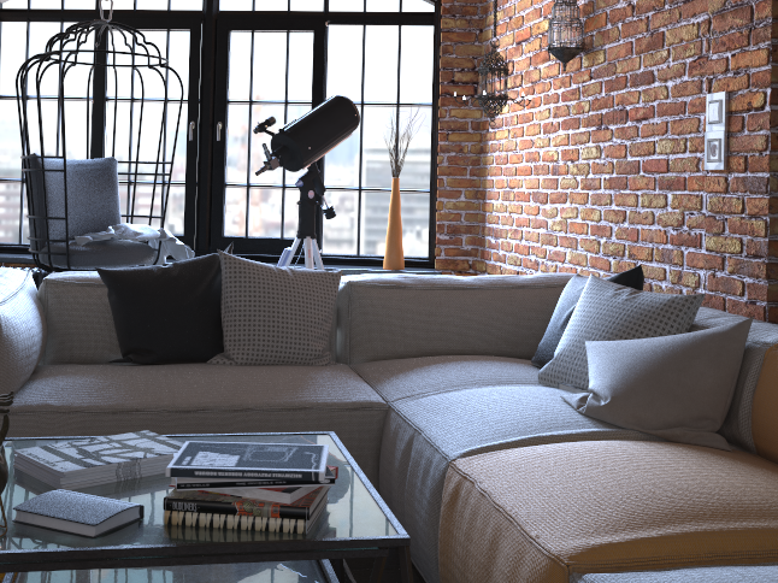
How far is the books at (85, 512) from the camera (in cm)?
181.3
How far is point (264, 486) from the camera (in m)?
1.90
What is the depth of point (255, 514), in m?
1.87
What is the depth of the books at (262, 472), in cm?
188.9
